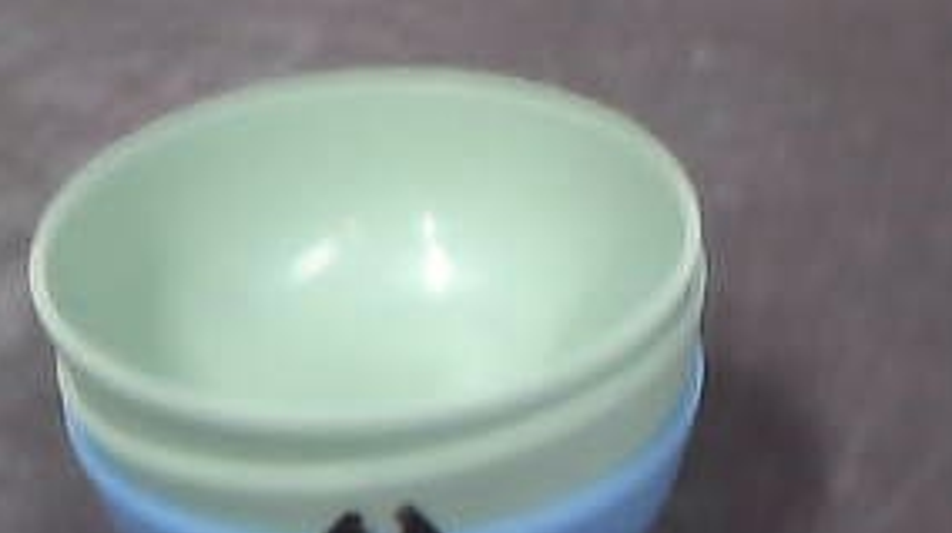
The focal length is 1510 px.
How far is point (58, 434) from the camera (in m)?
0.403
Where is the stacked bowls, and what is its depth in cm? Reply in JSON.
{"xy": [370, 323], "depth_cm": 40.9}
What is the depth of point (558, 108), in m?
0.343
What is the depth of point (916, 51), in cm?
58.8
